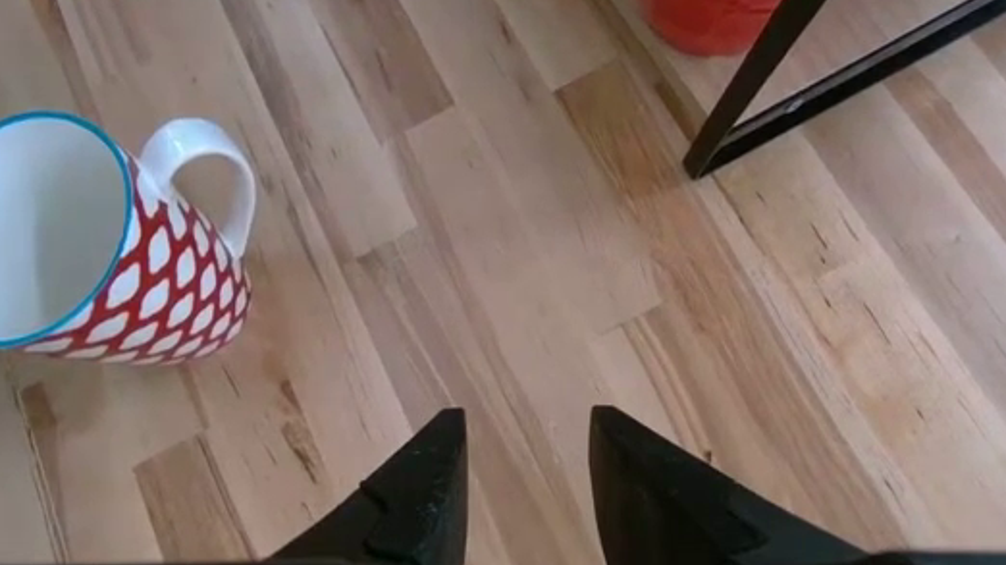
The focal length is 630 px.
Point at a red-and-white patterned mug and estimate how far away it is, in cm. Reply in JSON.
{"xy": [74, 267], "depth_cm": 24.9}
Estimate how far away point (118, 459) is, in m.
0.30
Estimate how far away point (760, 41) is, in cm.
18.2
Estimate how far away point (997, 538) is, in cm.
24.5
